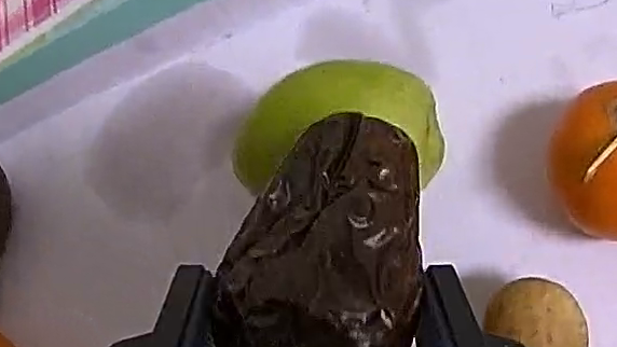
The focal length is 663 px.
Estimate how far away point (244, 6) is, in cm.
20.1
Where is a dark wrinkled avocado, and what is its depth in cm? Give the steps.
Position in the image: (325, 264)
Edges: (224, 254), (422, 273)
Size in pixels = sqrt((422 - 224)^2 + (273 - 254)^2) = 199 px
Real size: about 3.4 cm
Distance = focal length * real size / size in pixels = 663 * 3.4 / 199 = 11.3 cm
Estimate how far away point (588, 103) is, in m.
0.133
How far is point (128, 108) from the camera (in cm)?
20.9
